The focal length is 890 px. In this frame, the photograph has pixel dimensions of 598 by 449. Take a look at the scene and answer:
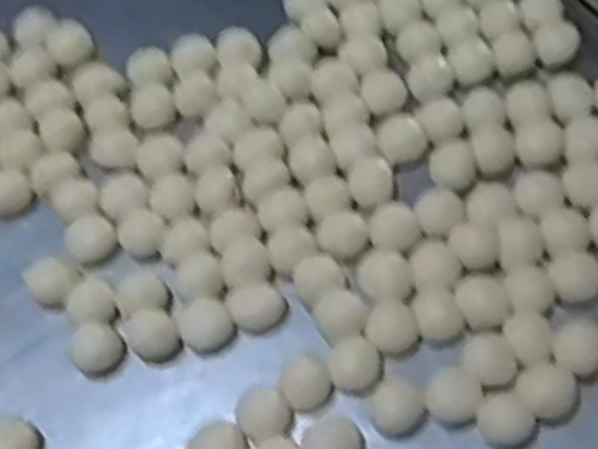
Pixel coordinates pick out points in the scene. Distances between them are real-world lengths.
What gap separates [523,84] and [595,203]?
0.14m

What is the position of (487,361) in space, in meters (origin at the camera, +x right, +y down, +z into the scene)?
(0.149, 0.108, 0.689)

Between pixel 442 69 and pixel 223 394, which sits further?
pixel 442 69

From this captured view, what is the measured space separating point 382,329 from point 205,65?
1.130 feet

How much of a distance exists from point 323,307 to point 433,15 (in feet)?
1.12

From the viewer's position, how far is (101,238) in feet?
2.66

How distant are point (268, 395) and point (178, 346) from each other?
0.09 metres

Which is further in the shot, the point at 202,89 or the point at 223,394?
the point at 202,89

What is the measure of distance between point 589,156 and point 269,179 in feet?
0.94

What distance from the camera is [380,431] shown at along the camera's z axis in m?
0.68

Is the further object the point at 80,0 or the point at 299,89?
the point at 80,0

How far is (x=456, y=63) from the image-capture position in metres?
0.87

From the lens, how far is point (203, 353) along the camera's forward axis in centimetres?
73.9

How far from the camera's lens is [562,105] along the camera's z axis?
2.677 ft

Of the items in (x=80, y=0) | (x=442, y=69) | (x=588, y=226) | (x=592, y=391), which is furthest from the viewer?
(x=80, y=0)

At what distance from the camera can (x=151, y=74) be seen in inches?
35.69

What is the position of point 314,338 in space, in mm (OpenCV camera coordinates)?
(13, 97, 752)

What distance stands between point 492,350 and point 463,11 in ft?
1.22

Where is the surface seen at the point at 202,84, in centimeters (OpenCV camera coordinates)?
(-9.1, -13.2, 88.0)

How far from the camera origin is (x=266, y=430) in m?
0.70

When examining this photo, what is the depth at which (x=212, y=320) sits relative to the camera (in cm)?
74.7

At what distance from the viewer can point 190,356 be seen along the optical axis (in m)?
0.74

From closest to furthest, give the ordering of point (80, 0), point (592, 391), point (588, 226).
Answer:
point (592, 391) < point (588, 226) < point (80, 0)
